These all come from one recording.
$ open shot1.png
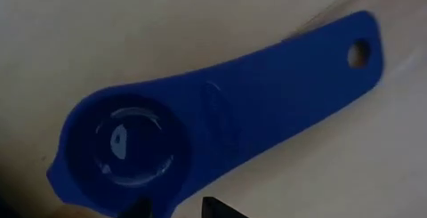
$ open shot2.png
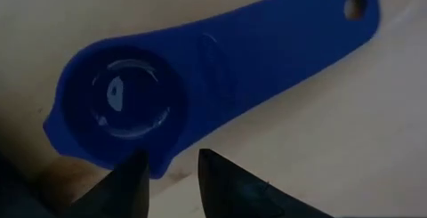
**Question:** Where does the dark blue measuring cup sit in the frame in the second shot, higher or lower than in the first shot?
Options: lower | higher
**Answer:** higher

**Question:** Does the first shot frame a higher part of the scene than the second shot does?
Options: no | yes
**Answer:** yes

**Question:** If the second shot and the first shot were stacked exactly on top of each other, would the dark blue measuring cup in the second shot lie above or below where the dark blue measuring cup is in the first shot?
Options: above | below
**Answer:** above

